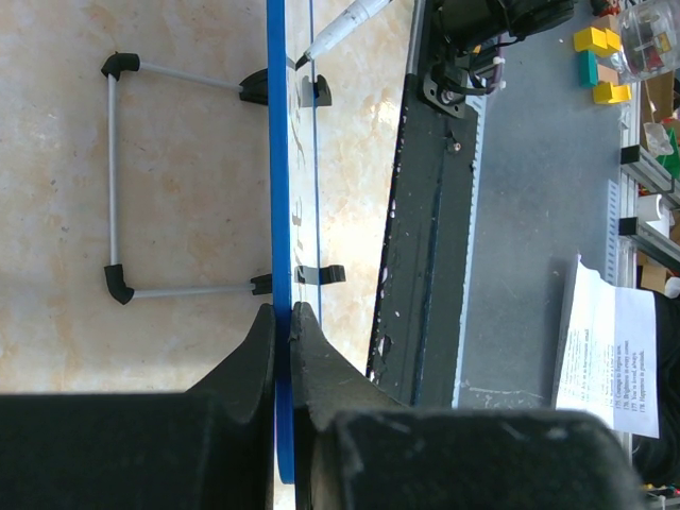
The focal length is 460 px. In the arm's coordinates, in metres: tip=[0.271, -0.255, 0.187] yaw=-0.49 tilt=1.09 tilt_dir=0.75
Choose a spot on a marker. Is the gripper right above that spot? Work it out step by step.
Marker: pixel (321, 45)
Where the gripper would land: (142, 312)
Offset right in the image ≈ 0.029 m
Offset up in the image ≈ 0.113 m
Image right, in the arm's axes = (cos(yaw), sin(yaw)) = (cos(-0.49), sin(-0.49)) = (0.882, -0.471)
Image up, in the arm's axes = (-sin(yaw), cos(yaw)) = (0.471, 0.882)
Move = offset right · image right + offset up · image up = 0.029 · (0.882, -0.471) + 0.113 · (0.471, 0.882) = (0.079, 0.086) m
New position = tip + move = (0.271, -0.255) + (0.079, 0.086) = (0.350, -0.169) m
Distance to move = √(0.079² + 0.086²) = 0.117 m
Lined up (within 0.02 m)? 0.117 ≥ 0.02, so no
